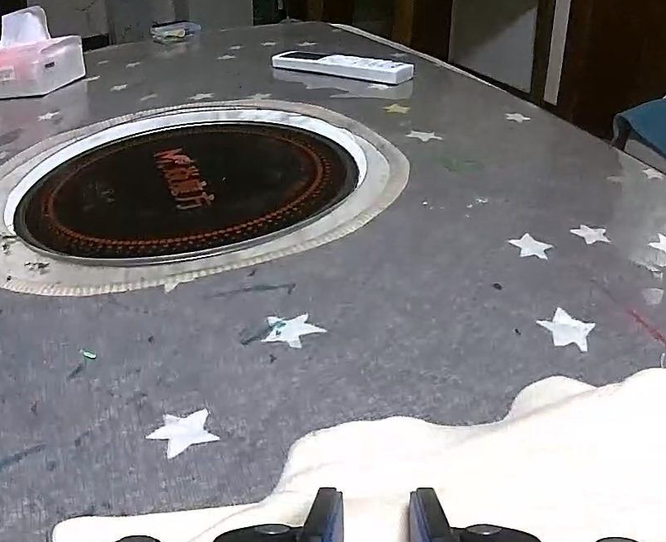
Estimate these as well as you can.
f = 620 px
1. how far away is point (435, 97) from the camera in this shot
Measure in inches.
22in
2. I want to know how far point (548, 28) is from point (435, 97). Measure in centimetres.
211cm
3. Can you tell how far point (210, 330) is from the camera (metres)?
0.25m
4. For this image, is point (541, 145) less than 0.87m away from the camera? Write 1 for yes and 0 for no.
1
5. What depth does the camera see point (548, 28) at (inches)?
91in
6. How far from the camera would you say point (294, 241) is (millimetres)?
323mm
